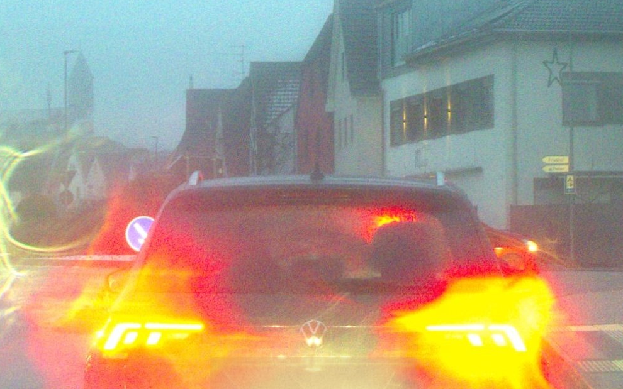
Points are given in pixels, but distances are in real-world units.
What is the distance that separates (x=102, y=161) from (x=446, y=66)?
52192 mm

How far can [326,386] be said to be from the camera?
765 cm

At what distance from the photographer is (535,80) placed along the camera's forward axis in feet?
227

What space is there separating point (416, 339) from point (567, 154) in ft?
195

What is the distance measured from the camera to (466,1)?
78.9 metres

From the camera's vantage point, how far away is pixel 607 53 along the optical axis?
69824mm

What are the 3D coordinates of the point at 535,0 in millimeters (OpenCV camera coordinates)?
(7598, -6567, 73626)

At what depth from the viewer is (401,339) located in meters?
7.67

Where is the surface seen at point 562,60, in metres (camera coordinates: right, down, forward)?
(8.07, -4.27, 69.42)

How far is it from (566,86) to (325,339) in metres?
62.4

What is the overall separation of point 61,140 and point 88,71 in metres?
0.89

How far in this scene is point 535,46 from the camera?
69.2 meters

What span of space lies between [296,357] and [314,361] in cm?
7

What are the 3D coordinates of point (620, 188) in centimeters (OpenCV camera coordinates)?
(996, -18, 6970)

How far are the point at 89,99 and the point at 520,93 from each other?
1755 inches

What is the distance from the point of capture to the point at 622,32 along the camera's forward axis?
69.8 metres

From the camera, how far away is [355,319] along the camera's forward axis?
7.73 metres

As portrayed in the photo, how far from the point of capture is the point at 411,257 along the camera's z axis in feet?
25.5
